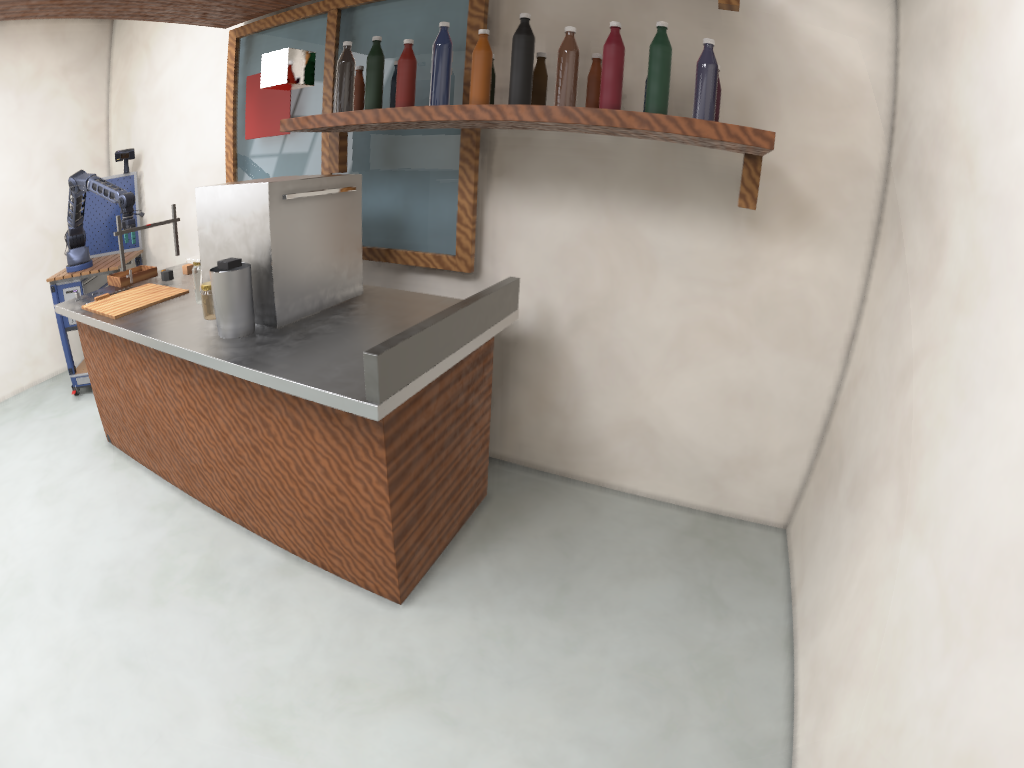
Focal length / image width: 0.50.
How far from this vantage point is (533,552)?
6.116 feet

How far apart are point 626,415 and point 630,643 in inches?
37.35

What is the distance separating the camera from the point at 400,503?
1.448m

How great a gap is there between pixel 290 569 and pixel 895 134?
2.645 meters

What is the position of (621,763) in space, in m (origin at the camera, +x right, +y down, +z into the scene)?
(0.293, 1.016, 1.083)

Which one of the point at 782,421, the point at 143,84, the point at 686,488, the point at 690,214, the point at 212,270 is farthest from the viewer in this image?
the point at 143,84

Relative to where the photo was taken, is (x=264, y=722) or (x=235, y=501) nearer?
(x=264, y=722)

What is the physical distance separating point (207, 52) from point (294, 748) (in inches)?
132.74

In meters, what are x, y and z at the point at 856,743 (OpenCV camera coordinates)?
(0.771, 0.805, 0.756)

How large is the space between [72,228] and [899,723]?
4171 millimetres

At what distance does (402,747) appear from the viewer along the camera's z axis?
1101 millimetres

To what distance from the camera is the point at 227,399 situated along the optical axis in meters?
1.529

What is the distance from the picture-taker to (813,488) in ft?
5.778

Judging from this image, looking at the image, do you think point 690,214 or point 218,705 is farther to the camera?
point 690,214

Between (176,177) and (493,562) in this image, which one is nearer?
(493,562)

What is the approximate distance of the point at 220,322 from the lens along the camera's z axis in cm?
143.8

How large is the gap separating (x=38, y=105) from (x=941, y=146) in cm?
487.3

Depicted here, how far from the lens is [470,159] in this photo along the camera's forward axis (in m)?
1.839

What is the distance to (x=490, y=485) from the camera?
2.241m

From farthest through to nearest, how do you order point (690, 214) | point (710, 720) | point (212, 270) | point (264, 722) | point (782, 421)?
point (782, 421), point (690, 214), point (212, 270), point (710, 720), point (264, 722)

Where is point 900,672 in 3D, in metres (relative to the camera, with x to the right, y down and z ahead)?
(0.806, 0.599, 0.722)

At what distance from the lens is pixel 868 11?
1136 mm

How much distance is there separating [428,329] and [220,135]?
223.3 cm
